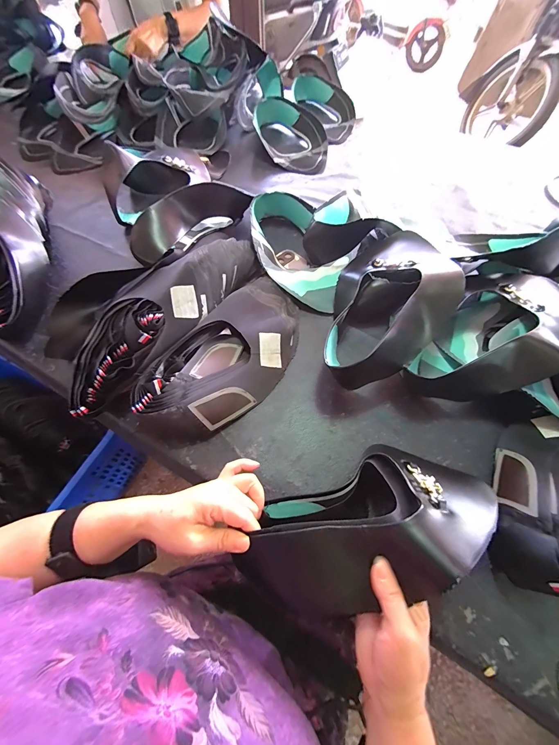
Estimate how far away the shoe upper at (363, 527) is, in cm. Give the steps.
Edge pixels: (270, 596), (479, 479)
Real size ≈ 22.0 cm
Apparent size = √((479 - 270)² + (596 - 479)²) = 240 px
Focal length ≈ 310 px
Distance = focal length · real size / apparent size = 310 · 22.0 / 240 = 28.4 cm
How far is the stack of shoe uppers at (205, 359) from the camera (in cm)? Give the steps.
Edge pixels: (145, 432), (291, 299)
Real size ≈ 26.5 cm
Apparent size = √((291 - 145)² + (432 - 299)²) = 197 px
Distance = focal length · real size / apparent size = 310 · 26.5 / 197 = 41.7 cm
